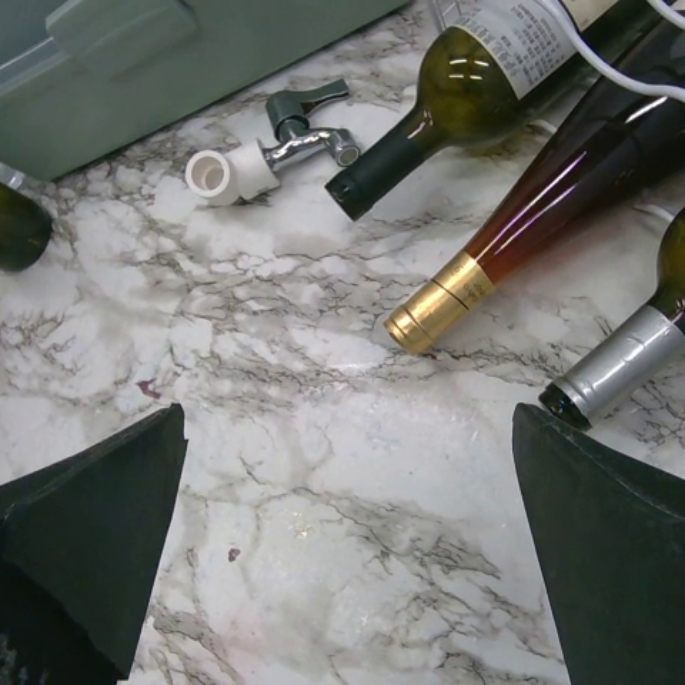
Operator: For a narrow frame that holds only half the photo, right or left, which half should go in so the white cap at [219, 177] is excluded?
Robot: Right.
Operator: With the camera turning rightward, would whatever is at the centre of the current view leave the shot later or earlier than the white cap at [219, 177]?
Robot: Later.
